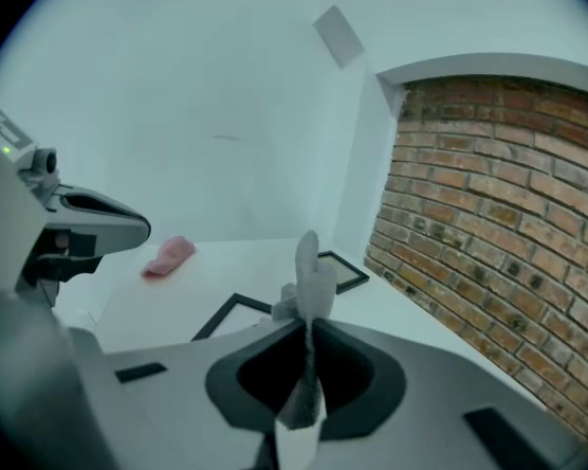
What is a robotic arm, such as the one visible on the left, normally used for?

It is normally used for grasping, moving and manipulating objects.

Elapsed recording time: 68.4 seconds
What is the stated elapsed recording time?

68.4 seconds.

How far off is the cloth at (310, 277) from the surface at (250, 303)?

17.3 centimeters

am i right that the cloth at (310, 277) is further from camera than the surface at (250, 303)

no

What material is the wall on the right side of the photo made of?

Exposed brick.

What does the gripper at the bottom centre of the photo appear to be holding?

A soft, pale grey item resembling fabric.

